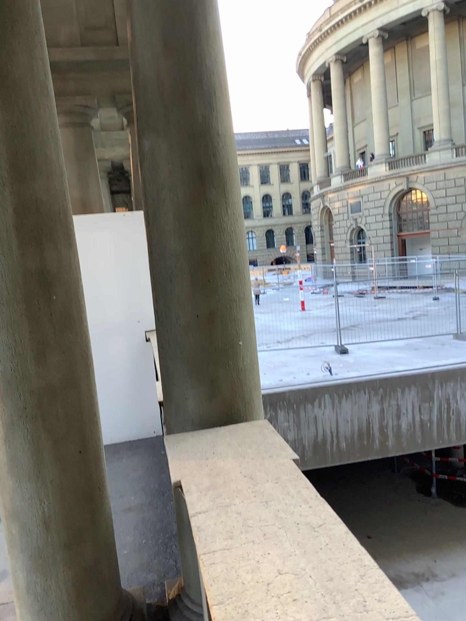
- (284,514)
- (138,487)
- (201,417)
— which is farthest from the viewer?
(138,487)

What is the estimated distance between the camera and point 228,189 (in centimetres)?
200

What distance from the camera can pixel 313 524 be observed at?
3.81ft

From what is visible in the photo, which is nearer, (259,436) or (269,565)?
(269,565)

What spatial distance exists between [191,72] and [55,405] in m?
1.32

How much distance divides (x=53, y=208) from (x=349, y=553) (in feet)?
4.87

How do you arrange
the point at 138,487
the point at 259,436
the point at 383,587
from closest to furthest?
the point at 383,587 → the point at 259,436 → the point at 138,487

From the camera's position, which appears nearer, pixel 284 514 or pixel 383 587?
pixel 383 587

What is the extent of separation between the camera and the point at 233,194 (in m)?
2.01

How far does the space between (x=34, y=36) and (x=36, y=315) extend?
1.00m

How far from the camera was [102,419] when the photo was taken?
4703mm

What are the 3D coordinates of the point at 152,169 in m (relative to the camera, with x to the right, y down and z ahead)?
(-0.29, -0.50, 1.92)

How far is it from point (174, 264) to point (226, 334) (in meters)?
0.33

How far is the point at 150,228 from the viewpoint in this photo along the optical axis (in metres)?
1.97

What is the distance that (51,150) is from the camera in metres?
1.88

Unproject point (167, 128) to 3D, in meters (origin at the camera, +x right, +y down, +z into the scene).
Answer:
(-0.24, -0.64, 1.89)

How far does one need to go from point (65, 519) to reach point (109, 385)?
111 inches

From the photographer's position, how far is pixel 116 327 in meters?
4.68

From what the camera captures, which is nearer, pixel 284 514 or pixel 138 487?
pixel 284 514

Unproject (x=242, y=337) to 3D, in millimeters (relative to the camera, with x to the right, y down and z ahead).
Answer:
(42, 132, 2021)

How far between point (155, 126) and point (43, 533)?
1552 mm

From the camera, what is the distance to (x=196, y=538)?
47.0 inches

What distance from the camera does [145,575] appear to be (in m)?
2.61
